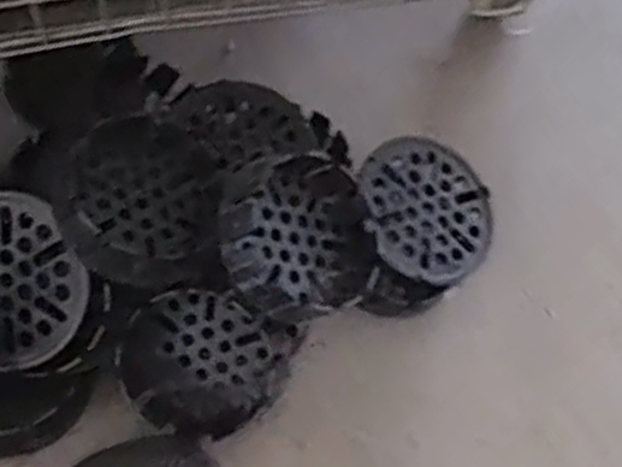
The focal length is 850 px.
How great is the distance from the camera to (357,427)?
717 mm

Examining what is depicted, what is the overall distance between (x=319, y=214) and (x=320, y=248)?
0.095 ft

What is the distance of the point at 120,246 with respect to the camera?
0.627 metres

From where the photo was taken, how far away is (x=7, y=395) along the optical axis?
25.19 inches

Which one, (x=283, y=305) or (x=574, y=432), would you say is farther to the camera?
(x=574, y=432)

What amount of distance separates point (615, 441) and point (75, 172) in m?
0.493

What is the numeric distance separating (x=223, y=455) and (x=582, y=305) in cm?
34.7

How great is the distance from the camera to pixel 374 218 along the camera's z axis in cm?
70.6

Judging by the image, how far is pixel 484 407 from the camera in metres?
0.730

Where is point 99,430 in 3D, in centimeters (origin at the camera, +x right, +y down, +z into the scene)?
(-17.0, 15.8, 68.0)

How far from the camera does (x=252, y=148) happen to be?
0.727m

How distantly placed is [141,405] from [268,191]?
202 millimetres

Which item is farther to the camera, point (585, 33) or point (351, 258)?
point (585, 33)

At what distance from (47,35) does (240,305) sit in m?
0.264

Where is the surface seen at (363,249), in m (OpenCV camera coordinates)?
(0.042, 0.013, 0.676)

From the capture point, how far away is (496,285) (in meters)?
0.777

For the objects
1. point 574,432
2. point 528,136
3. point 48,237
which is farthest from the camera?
point 528,136

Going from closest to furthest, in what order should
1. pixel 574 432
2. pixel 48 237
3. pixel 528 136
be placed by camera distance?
pixel 48 237, pixel 574 432, pixel 528 136

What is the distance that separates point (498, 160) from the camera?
0.845 m

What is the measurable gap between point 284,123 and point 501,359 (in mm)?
281

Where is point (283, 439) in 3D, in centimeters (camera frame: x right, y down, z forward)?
(-2.3, 17.1, 70.4)

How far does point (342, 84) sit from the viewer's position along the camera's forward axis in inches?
34.23
